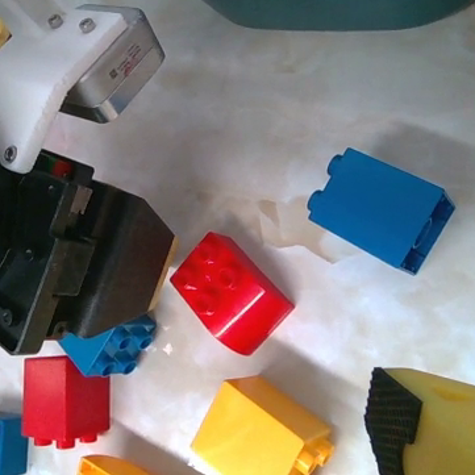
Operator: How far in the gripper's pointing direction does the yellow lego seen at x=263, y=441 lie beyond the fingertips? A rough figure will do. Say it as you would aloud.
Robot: Six centimetres
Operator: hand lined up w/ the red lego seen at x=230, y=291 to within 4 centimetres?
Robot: No
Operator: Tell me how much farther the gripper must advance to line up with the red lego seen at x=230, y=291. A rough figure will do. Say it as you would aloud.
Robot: Twelve centimetres
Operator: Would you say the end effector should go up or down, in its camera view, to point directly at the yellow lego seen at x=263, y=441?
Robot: Down
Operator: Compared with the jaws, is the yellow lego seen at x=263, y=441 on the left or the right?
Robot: Right
